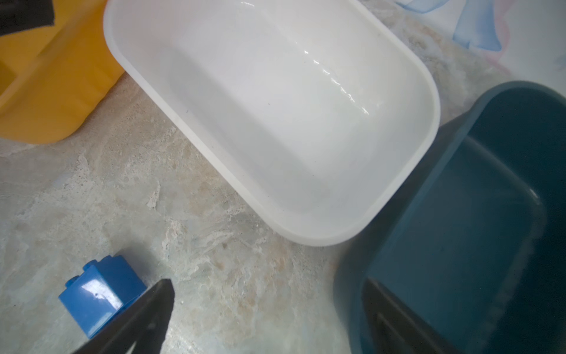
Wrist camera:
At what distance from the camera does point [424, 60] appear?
0.228 m.
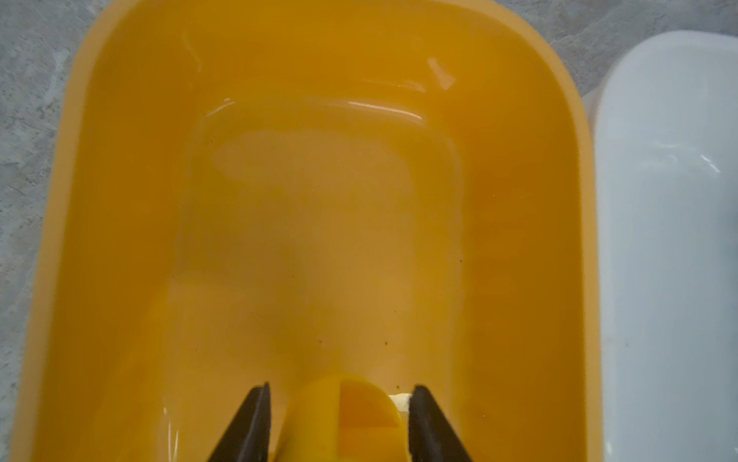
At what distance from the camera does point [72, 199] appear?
0.085 m.
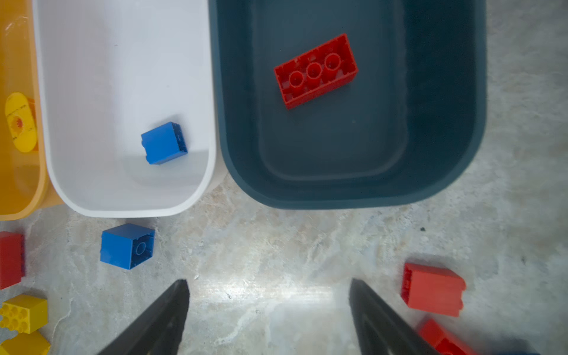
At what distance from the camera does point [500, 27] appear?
0.163 m.
